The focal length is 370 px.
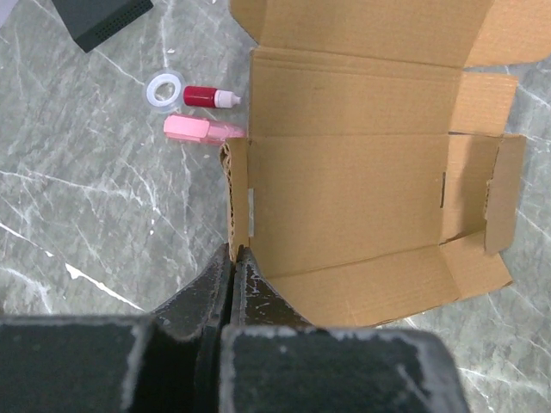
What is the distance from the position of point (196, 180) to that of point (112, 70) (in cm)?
18.0

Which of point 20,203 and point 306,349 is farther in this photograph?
point 20,203

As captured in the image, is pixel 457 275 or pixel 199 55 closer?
pixel 457 275

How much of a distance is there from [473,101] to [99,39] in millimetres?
402

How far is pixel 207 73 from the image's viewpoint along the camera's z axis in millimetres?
399

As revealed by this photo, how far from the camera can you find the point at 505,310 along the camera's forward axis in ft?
0.990

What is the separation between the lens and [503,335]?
0.297m

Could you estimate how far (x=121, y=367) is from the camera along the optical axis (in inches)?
1.21

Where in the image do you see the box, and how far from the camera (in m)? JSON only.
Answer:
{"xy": [355, 197], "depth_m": 0.249}

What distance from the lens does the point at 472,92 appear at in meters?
0.258

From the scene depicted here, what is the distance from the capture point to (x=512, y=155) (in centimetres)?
25.8

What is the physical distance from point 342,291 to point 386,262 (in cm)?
4.4

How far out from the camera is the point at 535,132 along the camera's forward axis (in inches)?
13.12

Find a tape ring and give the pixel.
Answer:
(164, 89)

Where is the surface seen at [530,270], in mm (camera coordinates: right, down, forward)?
(203, 51, 306)

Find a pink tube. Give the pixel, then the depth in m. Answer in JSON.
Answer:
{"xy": [200, 129], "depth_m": 0.369}

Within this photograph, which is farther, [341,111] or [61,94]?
[61,94]

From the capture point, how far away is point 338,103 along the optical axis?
22.6 cm

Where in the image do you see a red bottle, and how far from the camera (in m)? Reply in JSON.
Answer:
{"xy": [208, 96], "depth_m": 0.373}

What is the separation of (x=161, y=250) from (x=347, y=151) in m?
0.211

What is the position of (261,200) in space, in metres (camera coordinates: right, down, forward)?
(-0.009, -0.003, 0.218)
